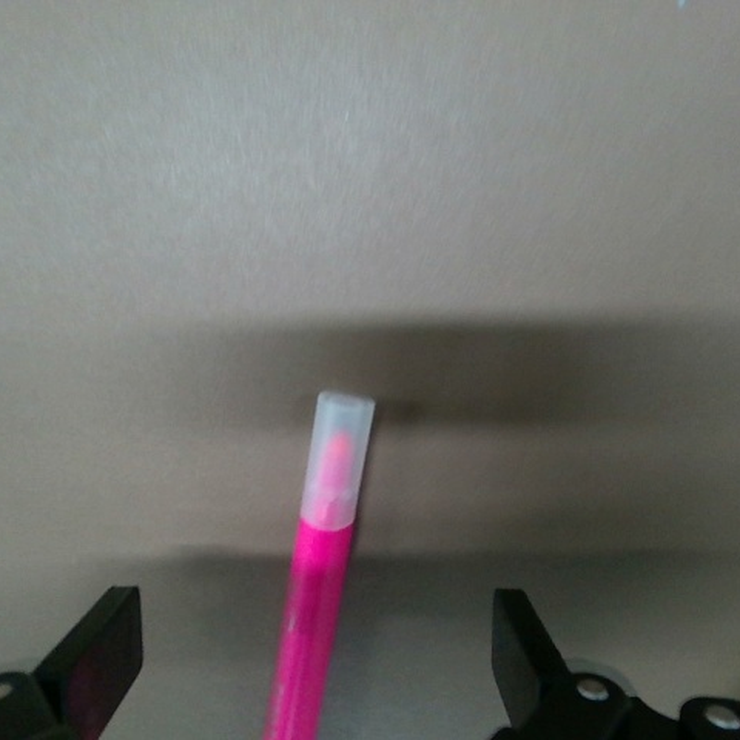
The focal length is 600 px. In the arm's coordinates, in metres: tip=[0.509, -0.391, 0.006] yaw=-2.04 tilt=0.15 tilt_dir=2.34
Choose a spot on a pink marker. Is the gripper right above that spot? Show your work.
Pink marker: pixel (316, 615)
Going straight down, the gripper lands at: (319, 598)
Gap right in the picture ≈ -0.001 m
Gap up in the picture ≈ -0.005 m
Picture right, in the arm's axes = (cos(yaw), sin(yaw)) = (cos(-2.04), sin(-2.04)) = (-0.452, -0.892)
Picture up, in the arm's axes = (-sin(yaw), cos(yaw)) = (0.892, -0.452)
Move = gap right × picture right + gap up × picture up = -0.001 × (-0.452, -0.892) + (-0.005) × (0.892, -0.452) = (-0.004, 0.003) m
Goal = tip + move = (0.509, -0.391) + (-0.004, 0.003) = (0.505, -0.388) m
Length of the move = √((-0.004)² + 0.003²) = 0.005 m
Lined up (within 0.02 m)? 0.005 < 0.02, so yes
